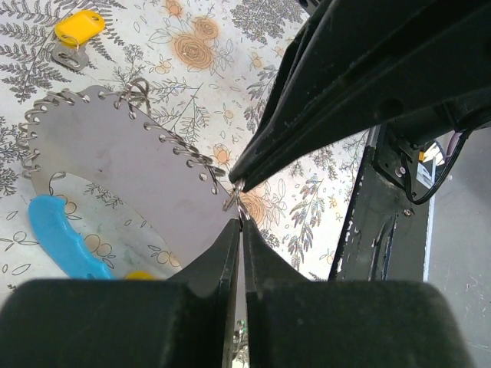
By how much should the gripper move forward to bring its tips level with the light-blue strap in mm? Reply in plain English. Along the gripper's pointing direction, the light-blue strap lies ahead of the fingertips by 14 mm.
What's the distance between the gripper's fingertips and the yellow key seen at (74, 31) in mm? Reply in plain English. From the end effector fingertips to the yellow key seen at (74, 31) it is 226 mm.
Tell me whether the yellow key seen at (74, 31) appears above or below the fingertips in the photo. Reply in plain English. The yellow key seen at (74, 31) appears above the fingertips in the photo.
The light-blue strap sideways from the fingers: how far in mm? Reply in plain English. The left/right displacement of the light-blue strap relative to the tool tip is 116 mm left.
